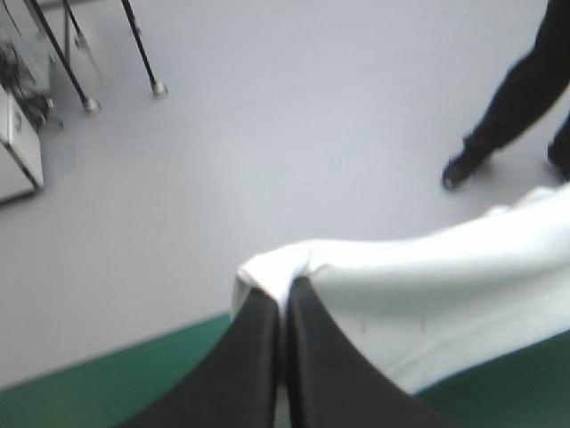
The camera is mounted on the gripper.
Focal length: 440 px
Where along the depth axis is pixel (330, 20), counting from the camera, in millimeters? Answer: ~2750 mm
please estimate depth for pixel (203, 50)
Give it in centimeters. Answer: ~265.9 cm
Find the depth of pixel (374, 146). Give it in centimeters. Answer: ~183.2 cm
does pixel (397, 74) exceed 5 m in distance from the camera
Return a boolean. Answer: False
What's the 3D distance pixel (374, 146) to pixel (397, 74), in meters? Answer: ~0.594 m
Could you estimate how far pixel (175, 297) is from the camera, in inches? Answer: ~56.5 in
